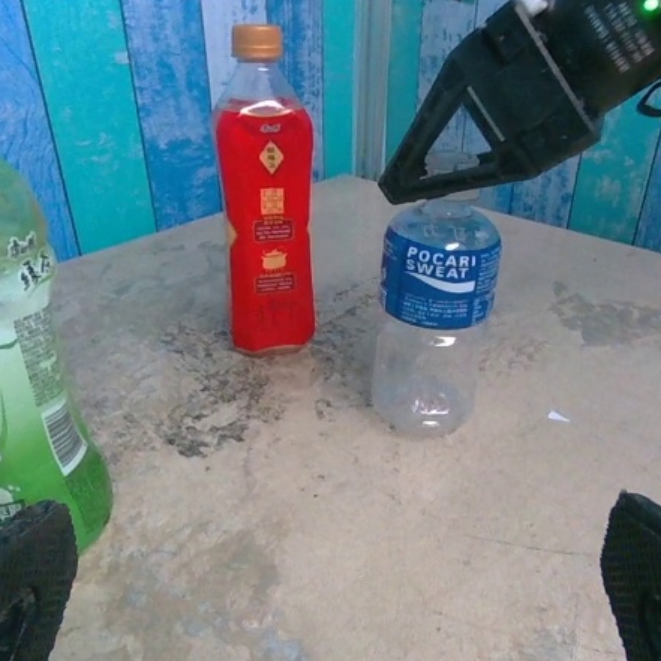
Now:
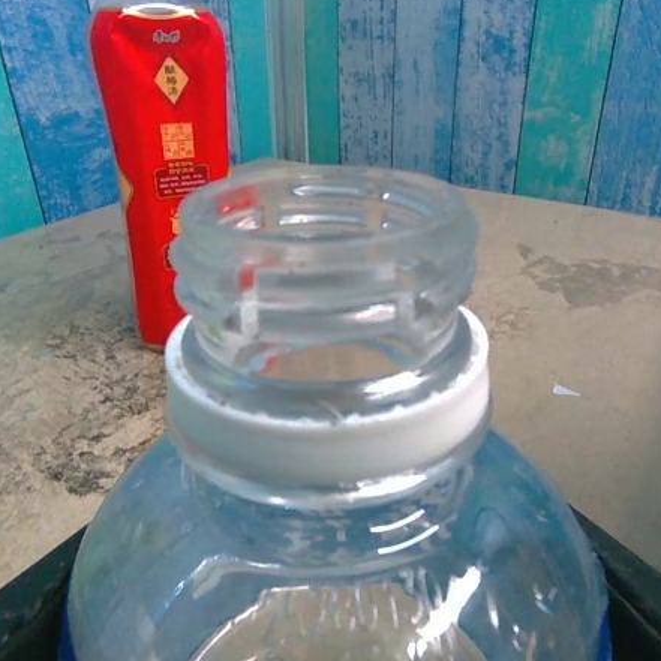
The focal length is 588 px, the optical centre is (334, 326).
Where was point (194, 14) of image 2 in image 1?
[291, 111]
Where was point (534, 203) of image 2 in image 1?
[581, 238]
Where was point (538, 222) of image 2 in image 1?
[579, 259]
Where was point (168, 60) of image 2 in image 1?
[270, 143]
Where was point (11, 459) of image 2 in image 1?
[139, 426]
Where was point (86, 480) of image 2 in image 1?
[191, 446]
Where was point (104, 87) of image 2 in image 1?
[222, 162]
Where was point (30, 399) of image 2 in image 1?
[151, 382]
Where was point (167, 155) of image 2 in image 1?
[263, 211]
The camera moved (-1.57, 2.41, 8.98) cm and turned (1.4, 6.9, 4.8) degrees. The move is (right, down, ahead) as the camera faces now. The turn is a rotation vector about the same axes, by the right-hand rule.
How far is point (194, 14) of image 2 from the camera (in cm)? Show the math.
Same point in image 1: (291, 111)
Lens distortion: small
With the camera's turn undone = (291, 111) rotated by (-1.4, -6.9, -4.8) degrees = (202, 131)
Parallax in y = 131 - 14 = 117 px
Pixels from centre = 131 - 326 = -195 px
Depth = (focal length * move down - pixels from centre * move ahead) / parallax = (588 * 2.41 - (-195) * 8.98) / 117 = (1417.08 - (-1751.1)) / 117 = 3168.18 / 117 = 27.1 cm
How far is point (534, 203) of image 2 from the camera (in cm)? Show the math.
Same point in image 1: (581, 238)
Lens distortion: small
With the camera's turn undone = (581, 238) rotated by (-1.4, -6.9, -4.8) degrees = (494, 239)
Parallax in x = 494 - 534 = -40 px
Pixels from centre = 494 - 334 = 160 px
Depth = (focal length * move right - pixels from centre * move ahead) / parallax = (588 * (-1.57) - 160 * 8.98) / (-40) = (-923.16 - 1436.8) / (-40) = -2359.96 / (-40) = 59.0 cm
